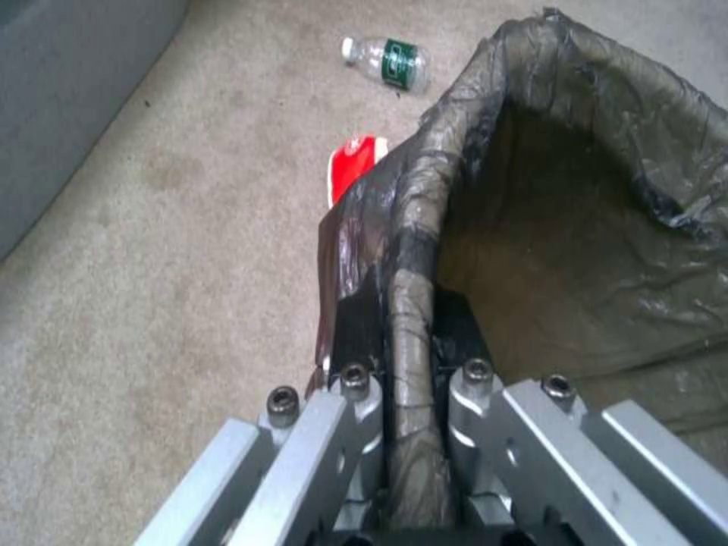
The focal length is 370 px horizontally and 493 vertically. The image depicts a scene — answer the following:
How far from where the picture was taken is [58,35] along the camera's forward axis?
51.4 centimetres

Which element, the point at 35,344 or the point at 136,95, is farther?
the point at 136,95

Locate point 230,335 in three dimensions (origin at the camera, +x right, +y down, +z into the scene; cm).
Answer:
(-16.5, 5.6, 45.6)

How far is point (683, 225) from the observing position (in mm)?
180

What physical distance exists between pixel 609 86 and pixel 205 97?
2.215ft

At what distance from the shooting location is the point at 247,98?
0.683 m

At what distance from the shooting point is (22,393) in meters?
0.405

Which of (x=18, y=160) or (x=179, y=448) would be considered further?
(x=18, y=160)

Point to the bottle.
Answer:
(386, 62)

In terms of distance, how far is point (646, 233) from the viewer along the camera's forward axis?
0.189 metres

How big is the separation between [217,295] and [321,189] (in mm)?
207

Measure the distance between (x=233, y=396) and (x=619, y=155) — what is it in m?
0.391

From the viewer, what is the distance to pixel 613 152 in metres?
0.170

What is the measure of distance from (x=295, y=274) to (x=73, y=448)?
0.276 metres

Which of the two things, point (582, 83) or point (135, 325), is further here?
point (135, 325)

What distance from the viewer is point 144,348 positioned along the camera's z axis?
44.1cm

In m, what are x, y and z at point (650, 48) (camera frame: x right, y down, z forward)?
(0.655, -0.391, 0.858)

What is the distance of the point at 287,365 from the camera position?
1.458 feet
